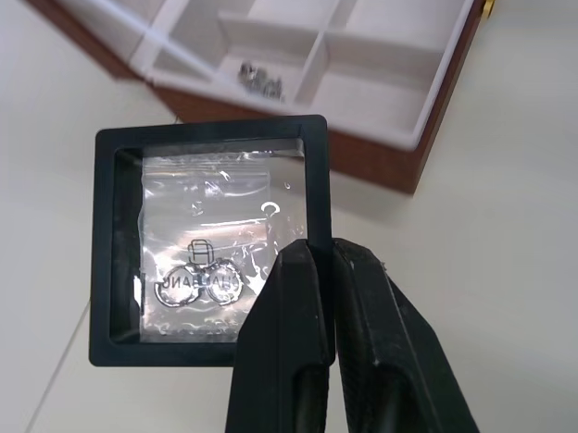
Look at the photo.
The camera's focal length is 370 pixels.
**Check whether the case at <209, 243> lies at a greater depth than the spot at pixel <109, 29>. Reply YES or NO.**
NO

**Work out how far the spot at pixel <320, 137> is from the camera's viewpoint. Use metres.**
It's roughly 0.101 metres from the lens.

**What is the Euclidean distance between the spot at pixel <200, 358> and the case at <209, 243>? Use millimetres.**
It comes to 32 millimetres.

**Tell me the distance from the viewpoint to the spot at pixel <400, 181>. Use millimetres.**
Estimated at 198 millimetres.

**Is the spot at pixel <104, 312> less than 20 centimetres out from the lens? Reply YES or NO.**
YES

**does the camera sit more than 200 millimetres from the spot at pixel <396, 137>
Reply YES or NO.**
NO

